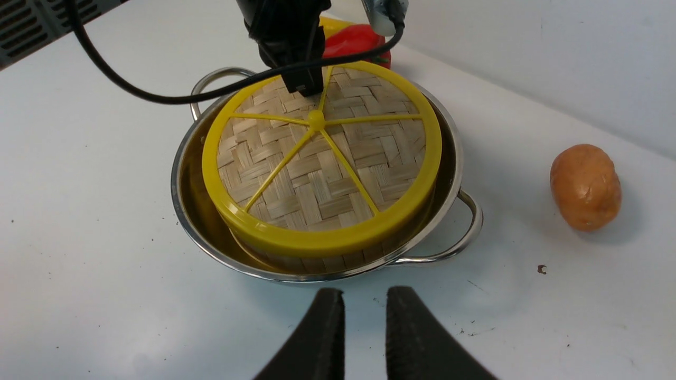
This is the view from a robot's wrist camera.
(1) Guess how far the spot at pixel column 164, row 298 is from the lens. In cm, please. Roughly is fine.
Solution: 47cm
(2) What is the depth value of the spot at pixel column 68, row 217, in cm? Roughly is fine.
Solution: 55cm
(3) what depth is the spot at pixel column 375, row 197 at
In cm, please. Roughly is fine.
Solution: 41cm
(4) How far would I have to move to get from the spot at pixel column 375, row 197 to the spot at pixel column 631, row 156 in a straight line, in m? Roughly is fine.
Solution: 0.32m
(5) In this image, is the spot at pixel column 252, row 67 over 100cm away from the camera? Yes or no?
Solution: no
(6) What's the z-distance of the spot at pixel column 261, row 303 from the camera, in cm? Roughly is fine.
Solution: 46cm
